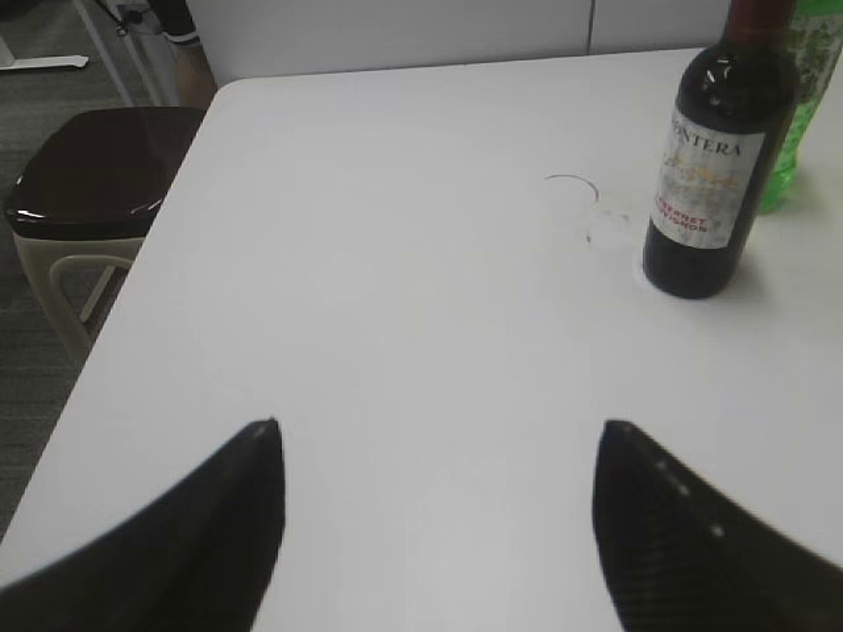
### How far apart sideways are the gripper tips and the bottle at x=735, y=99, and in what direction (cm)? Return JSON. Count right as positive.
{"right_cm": 15.2}

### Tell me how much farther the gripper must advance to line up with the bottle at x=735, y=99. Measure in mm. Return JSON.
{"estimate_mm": 242}

